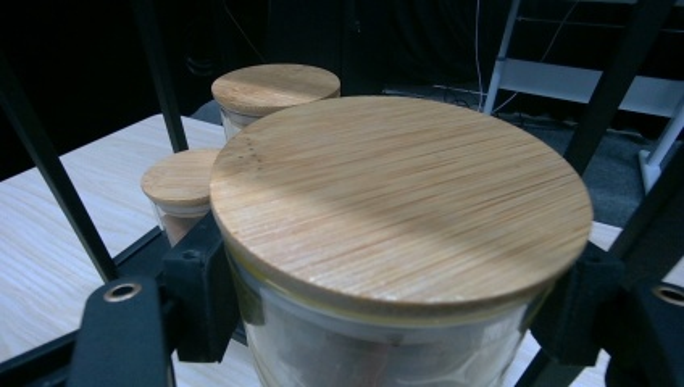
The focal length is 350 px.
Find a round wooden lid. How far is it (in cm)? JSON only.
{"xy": [400, 208], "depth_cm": 6.1}
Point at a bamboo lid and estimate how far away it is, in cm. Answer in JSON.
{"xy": [175, 181], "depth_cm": 22.4}
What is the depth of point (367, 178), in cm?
6.8
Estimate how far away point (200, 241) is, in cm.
7.3
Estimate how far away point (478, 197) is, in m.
0.07
